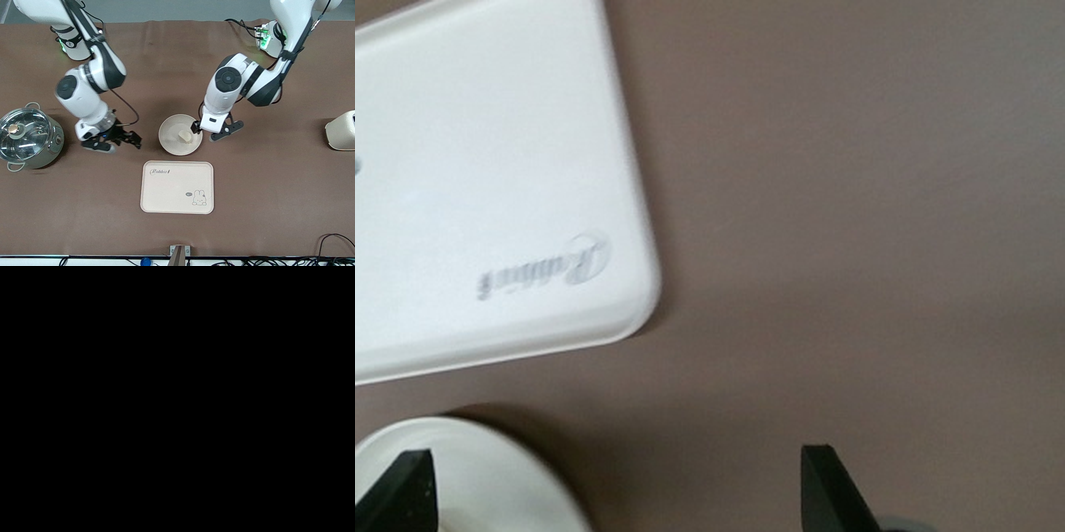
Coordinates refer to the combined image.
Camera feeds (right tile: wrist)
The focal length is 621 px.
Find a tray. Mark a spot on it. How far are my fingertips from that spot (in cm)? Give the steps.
Where the fingertips would meet: pixel (619, 457), depth ≈ 16.4 cm
Tray: pixel (432, 173), depth ≈ 37.4 cm
Ahead = object depth - fingertip depth = 37.4 - 16.4 = 21.0 cm
Right of the fingertips ≈ -12.6 cm
Down from the fingertips ≈ -9.6 cm
Total distance = √(ahead² + right² + down²) = √(21.0² + (-12.6)² + (-9.6)²) = 26.3 cm
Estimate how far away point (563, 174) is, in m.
0.347
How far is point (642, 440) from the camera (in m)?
0.341
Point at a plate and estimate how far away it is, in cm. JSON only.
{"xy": [520, 518], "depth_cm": 35.4}
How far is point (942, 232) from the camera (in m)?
0.293
